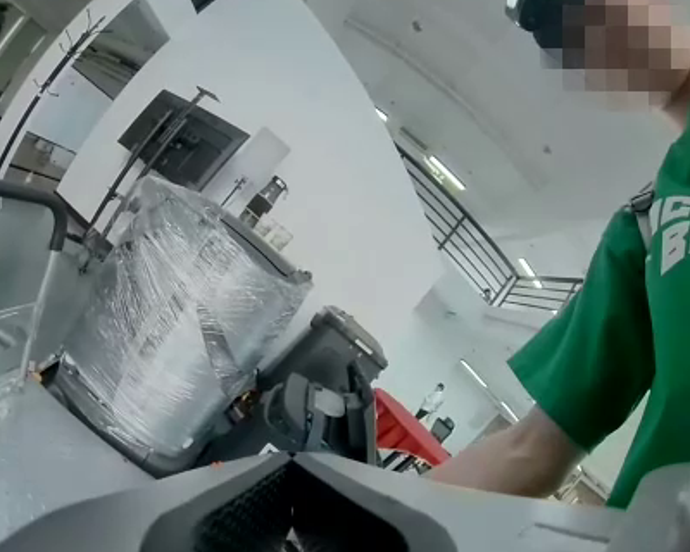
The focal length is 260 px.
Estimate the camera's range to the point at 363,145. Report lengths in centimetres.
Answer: about 246.6cm
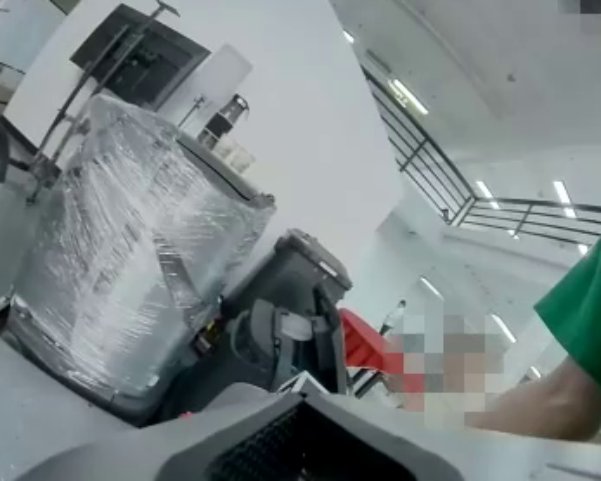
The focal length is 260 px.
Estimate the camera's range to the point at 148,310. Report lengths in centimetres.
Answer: about 70.9cm
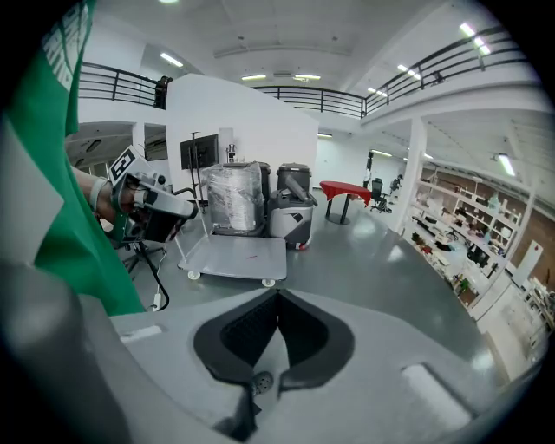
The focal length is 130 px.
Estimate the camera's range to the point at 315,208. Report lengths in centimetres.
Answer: about 322.4cm
